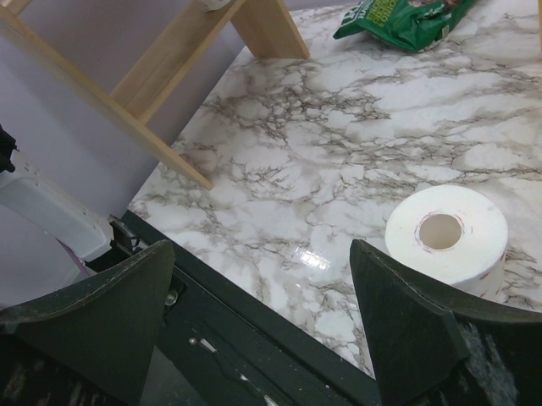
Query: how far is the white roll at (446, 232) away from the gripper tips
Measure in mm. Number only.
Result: 260
